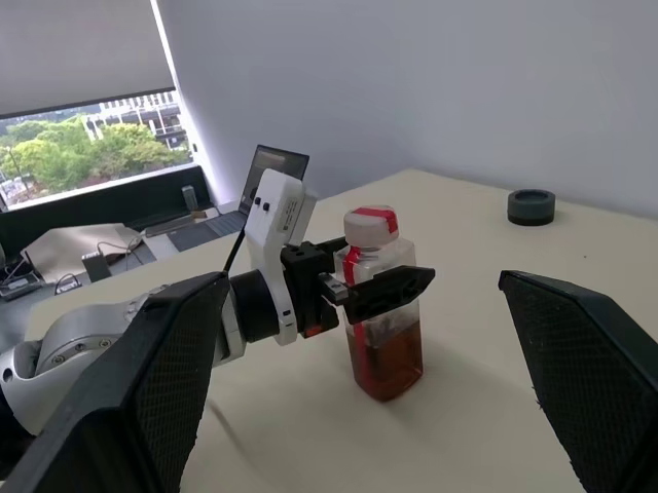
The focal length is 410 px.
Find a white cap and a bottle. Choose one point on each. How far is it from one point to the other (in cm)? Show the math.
White cap: pixel (371, 225), depth ~ 27.7 cm
Bottle: pixel (385, 343), depth ~ 30.7 cm
Difference across the image ~ 8.9 cm
Depth difference = 30.7 - 27.7 = 3.0 cm
Distance = sqrt(difference across the image**2 + depth difference**2) = sqrt(8.9**2 + 3.0**2) = 9.4 cm
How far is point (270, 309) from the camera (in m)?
0.274
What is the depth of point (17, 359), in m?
0.232
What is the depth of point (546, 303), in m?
0.083
